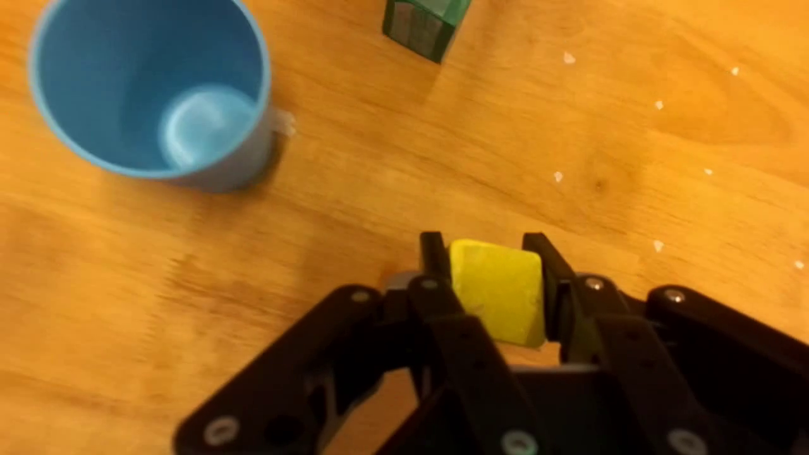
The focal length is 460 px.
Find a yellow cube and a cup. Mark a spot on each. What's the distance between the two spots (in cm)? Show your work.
Yellow cube: pixel (499, 293), depth ≈ 14.5 cm
Cup: pixel (89, 70), depth ≈ 18.4 cm
Gap across the image ≈ 17.6 cm
Depth gap = 18.4 - 14.5 = 3.9 cm
Straight-line distance = sqrt(gap across the image^2 + depth gap^2) = sqrt(17.6^2 + 3.9^2) = 18.0 cm
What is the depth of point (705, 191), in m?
0.286
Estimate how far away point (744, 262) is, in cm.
28.4
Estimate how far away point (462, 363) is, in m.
0.088
